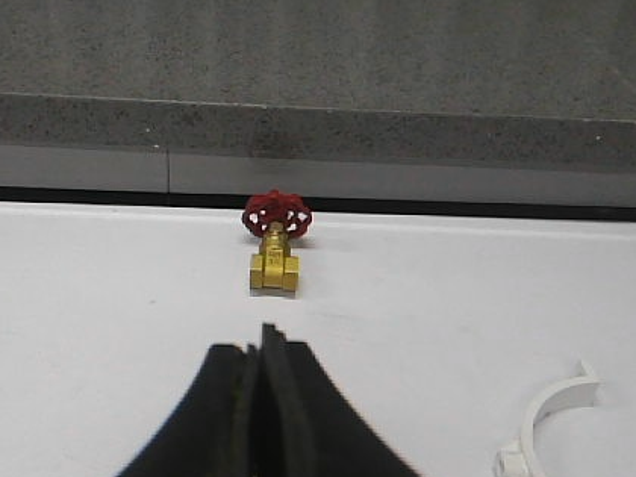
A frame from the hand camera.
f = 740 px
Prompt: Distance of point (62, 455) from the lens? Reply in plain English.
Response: Point (62, 455) appears at a camera distance of 40.4 cm.

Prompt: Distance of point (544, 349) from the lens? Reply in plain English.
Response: Point (544, 349) appears at a camera distance of 50.9 cm.

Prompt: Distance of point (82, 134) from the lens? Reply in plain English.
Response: Point (82, 134) appears at a camera distance of 55.3 cm.

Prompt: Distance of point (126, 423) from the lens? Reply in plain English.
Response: Point (126, 423) appears at a camera distance of 42.5 cm.

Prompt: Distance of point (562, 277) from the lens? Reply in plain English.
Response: Point (562, 277) appears at a camera distance of 57.0 cm.

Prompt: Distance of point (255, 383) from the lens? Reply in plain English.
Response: Point (255, 383) appears at a camera distance of 10.9 cm.

